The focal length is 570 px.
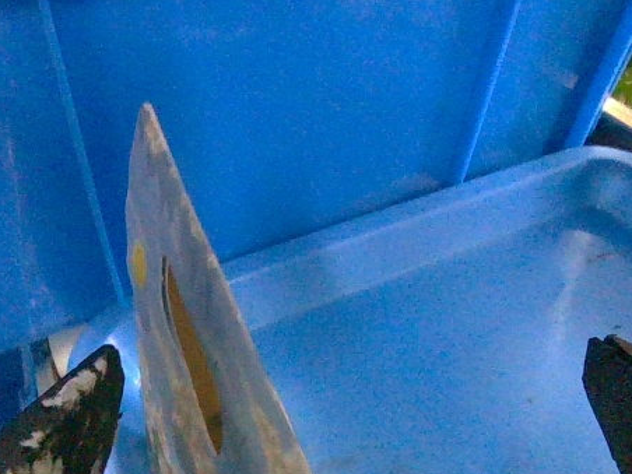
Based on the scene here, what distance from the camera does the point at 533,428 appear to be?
0.247 meters

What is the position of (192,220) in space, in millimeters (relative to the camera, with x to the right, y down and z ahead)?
(-23, -3, 107)

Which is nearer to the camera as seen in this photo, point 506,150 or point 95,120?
point 95,120

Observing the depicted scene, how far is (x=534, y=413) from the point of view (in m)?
0.252

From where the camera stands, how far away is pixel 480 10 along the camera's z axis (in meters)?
0.250

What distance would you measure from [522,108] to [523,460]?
18.7 cm

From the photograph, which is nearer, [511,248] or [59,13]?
[59,13]

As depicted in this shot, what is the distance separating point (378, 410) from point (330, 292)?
67 millimetres

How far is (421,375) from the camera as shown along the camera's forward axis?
10.43 inches

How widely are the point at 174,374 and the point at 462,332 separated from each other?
0.187m

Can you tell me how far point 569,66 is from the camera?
31.2 cm

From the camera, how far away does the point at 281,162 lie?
0.827 ft

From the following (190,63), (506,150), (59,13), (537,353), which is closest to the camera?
(59,13)

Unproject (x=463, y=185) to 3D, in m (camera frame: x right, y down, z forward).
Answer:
(0.084, -0.029, 0.320)

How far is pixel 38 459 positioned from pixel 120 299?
0.187m

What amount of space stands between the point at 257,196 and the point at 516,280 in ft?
0.500

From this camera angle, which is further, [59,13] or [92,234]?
[92,234]

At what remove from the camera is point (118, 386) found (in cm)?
9.8

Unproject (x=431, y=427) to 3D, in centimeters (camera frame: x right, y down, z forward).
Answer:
(5.0, 8.3, 24.6)

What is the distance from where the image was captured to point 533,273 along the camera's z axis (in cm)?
31.4

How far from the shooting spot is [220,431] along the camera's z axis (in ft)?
0.334

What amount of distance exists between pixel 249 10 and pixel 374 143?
0.100 meters

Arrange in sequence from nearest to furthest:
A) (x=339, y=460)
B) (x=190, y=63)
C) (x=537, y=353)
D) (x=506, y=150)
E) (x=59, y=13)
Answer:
(x=59, y=13) → (x=190, y=63) → (x=339, y=460) → (x=537, y=353) → (x=506, y=150)
